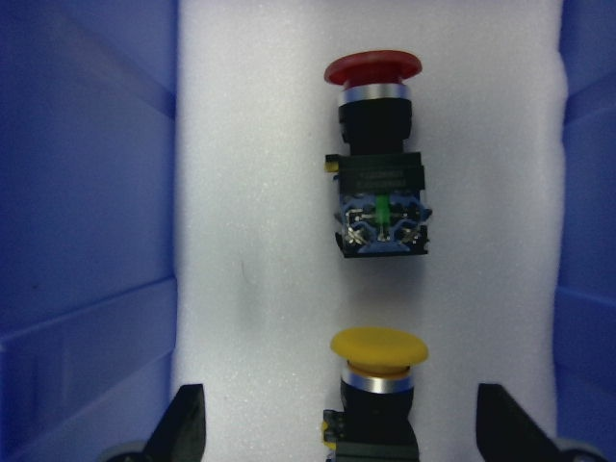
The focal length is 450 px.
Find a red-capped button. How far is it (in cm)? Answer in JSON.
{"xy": [379, 66], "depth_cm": 16.6}
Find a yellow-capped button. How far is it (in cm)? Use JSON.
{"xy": [375, 350], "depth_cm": 17.7}
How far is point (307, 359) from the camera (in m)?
0.20
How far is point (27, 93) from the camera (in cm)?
10.9
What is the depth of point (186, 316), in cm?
20.3
